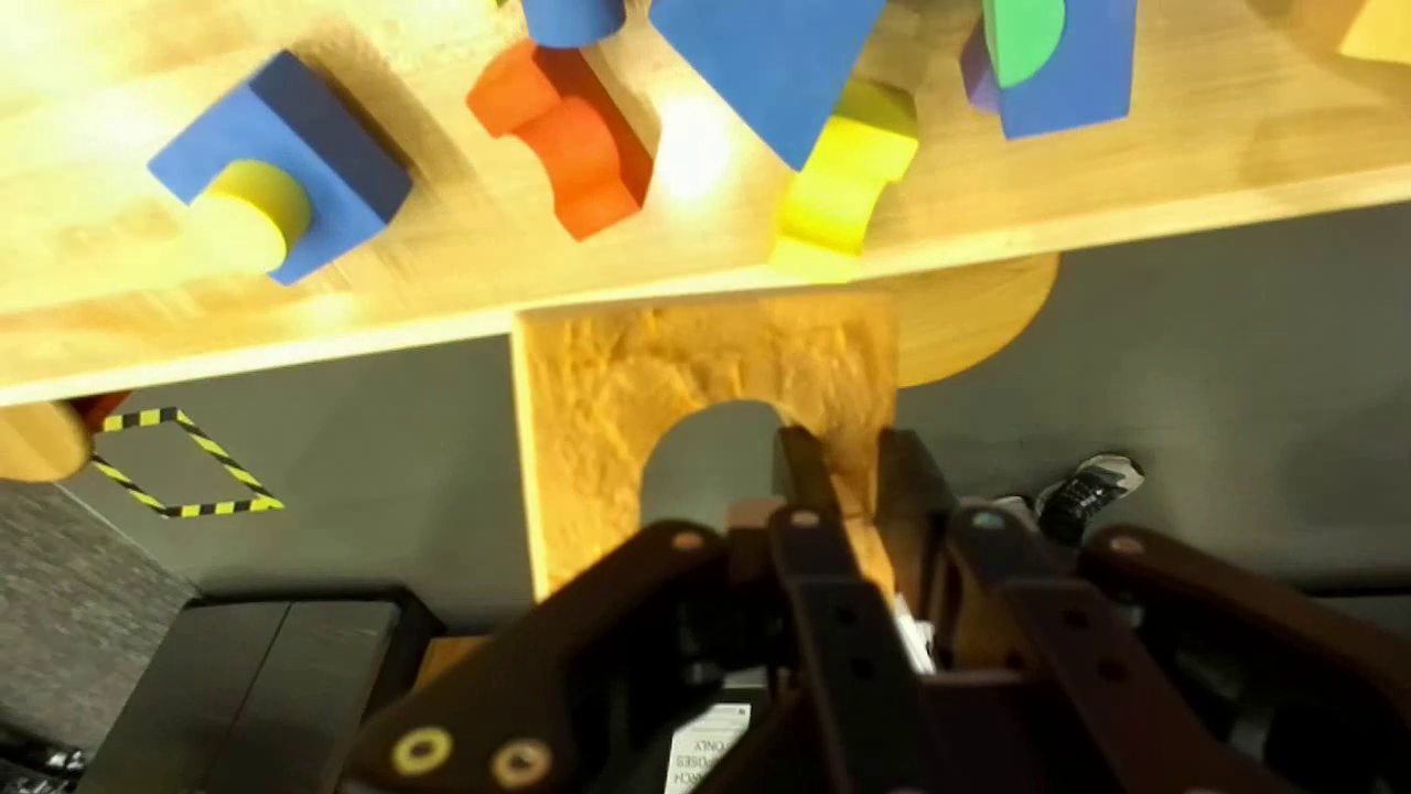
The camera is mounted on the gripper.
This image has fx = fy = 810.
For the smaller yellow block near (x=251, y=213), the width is 5 centimetres.
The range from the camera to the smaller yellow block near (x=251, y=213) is 34 centimetres.
